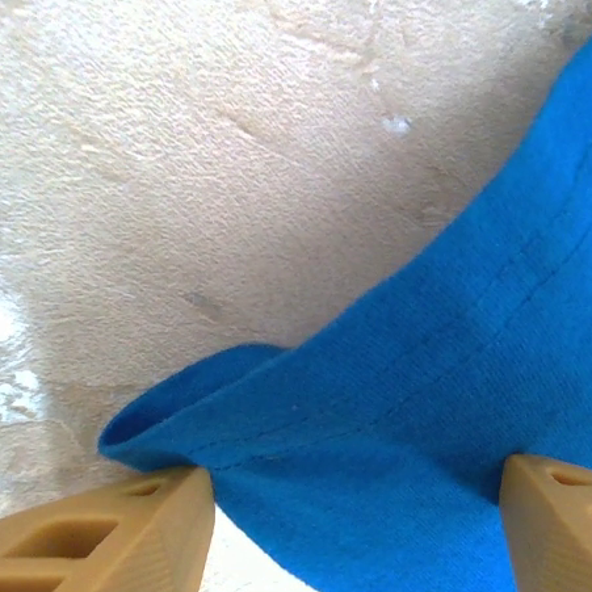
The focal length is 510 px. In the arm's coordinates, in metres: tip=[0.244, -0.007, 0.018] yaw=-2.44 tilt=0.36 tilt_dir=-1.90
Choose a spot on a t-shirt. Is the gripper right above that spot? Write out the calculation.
T-shirt: pixel (562, 284)
Where the gripper would land: (350, 478)
Offset right in the image ≈ 0.039 m
Offset up in the image ≈ 0.035 m
Image right, in the arm's axes = (cos(yaw), sin(yaw)) = (cos(-2.44), sin(-2.44)) = (-0.764, -0.645)
Image up, in the arm's axes = (-sin(yaw), cos(yaw)) = (0.645, -0.764)
Move = offset right · image right + offset up · image up = 0.039 · (-0.764, -0.645) + 0.035 · (0.645, -0.764) = (-0.007, -0.052) m
Goal = tip + move = (0.244, -0.007) + (-0.007, -0.052) = (0.237, -0.059) m
Distance to move = √((-0.007)² + (-0.052)²) = 0.052 m
Lined up (within 0.02 m)? 0.052 ≥ 0.02, so no
